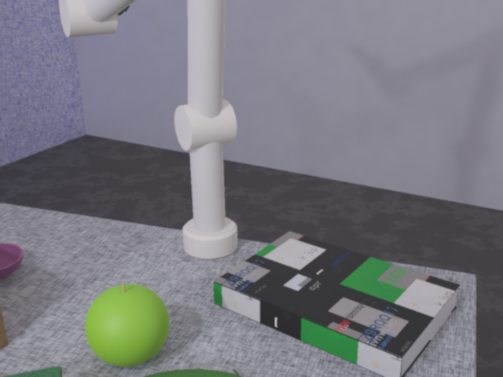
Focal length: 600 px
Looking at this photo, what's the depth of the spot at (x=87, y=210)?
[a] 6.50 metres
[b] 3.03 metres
[b]
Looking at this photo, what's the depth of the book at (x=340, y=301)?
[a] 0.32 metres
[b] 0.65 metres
[b]
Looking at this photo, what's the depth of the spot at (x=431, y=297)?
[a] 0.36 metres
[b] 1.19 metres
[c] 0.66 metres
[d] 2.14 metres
[c]
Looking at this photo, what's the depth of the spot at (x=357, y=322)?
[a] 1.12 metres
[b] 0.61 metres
[b]
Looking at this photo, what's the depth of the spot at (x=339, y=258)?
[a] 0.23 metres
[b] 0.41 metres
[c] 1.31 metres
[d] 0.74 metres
[d]
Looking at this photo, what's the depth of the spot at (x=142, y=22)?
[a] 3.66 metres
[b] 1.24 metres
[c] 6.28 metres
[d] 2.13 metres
[a]
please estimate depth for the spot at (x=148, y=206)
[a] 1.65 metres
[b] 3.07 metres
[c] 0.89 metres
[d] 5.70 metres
[b]
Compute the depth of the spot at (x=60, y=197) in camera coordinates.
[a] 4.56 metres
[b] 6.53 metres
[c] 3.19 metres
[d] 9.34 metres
[c]
